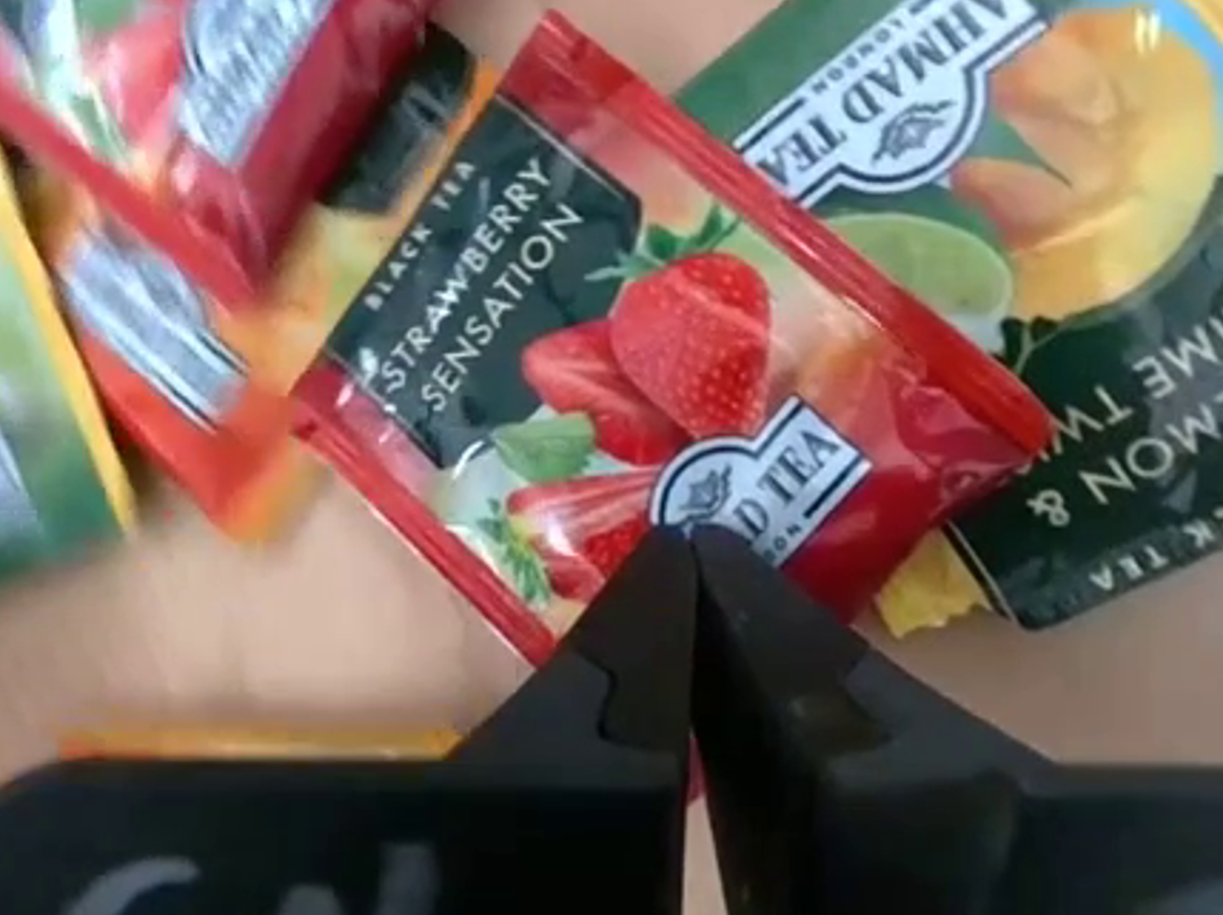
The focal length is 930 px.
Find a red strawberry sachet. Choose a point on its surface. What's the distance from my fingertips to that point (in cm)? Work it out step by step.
Where the fingertips would meet: at (693, 587), depth ≈ 10.9 cm
Red strawberry sachet: at (622, 360), depth ≈ 10.6 cm
Forward = object depth − fingertip depth = 10.6 − 10.9 = -0.3 cm
Right of the fingertips ≈ -0.8 cm
Down from the fingertips ≈ -2.6 cm
Straight-line distance = √(forward² + right² + down²) = √((-0.3)² + (-0.8)² + (-2.6)²) = 2.7 cm
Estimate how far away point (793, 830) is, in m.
0.06
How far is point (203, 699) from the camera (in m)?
0.13
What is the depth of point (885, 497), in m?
0.10
